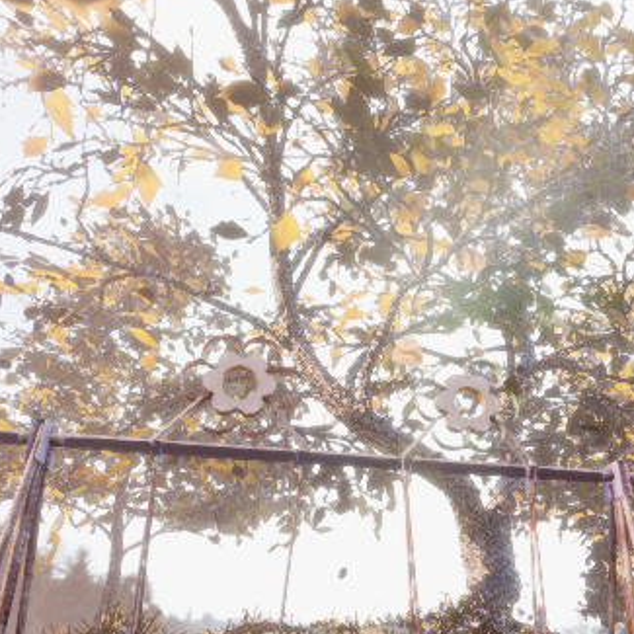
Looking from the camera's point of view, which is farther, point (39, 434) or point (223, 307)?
point (223, 307)

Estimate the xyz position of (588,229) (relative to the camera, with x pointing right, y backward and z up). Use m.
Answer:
(3.87, -8.66, 1.23)

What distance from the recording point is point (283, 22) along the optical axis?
56.9ft

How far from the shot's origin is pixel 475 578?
65.3 feet

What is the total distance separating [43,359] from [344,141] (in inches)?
1067

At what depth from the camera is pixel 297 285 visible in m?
21.0

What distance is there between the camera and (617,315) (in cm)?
908

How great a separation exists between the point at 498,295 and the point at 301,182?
7.73m

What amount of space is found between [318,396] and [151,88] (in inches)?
342

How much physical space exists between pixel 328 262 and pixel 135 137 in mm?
6869

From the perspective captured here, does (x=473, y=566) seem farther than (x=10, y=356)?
No

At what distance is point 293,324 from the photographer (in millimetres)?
20126

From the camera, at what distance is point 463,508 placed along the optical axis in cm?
2046

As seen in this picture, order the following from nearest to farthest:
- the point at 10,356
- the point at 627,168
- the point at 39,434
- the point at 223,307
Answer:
the point at 39,434 → the point at 223,307 → the point at 627,168 → the point at 10,356

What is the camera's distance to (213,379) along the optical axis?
677 centimetres

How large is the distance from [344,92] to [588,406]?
19827 millimetres

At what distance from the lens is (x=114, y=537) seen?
135ft

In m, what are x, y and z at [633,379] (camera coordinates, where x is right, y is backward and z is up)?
(13.92, -25.55, -2.70)

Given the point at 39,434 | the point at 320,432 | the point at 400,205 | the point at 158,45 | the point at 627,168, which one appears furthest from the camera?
the point at 627,168

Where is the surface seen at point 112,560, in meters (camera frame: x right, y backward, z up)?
(-12.76, -40.26, -15.67)

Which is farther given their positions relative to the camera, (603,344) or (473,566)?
(603,344)

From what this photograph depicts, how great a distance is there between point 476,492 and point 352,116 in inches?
499

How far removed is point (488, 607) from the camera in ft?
63.0
